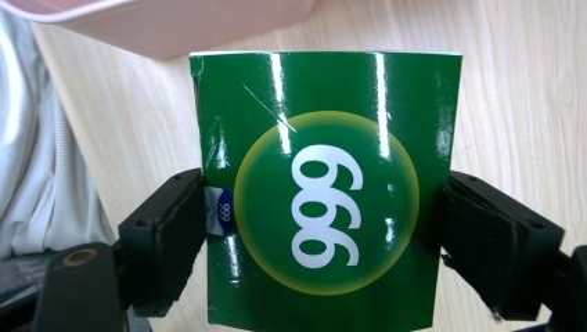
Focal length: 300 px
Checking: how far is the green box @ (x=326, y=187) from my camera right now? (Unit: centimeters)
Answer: approximately 7.5 centimeters
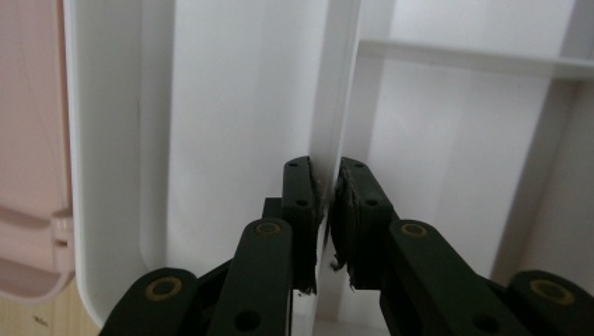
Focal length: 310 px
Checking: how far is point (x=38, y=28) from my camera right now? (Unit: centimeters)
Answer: approximately 21.4 centimeters
